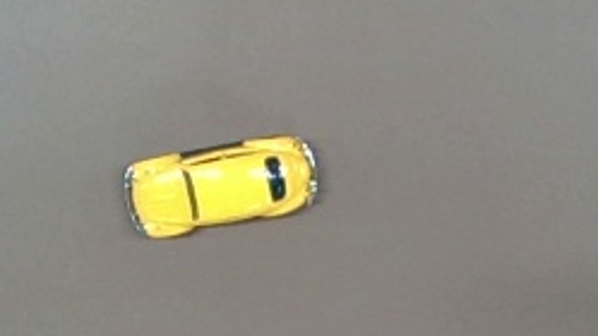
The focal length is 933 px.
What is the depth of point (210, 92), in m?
0.559
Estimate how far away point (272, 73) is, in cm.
55.7
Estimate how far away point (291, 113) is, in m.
0.560
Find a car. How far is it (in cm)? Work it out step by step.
Position in the image: (222, 190)
Endpoints: (128, 204), (317, 168)
Size in the image = sqrt((317 - 128)**2 + (204 - 168)**2) = 192 px
Real size ~ 11.3 cm
Depth = focal length * real size / size in the image = 933 * 11.3 / 192 = 54.9 cm
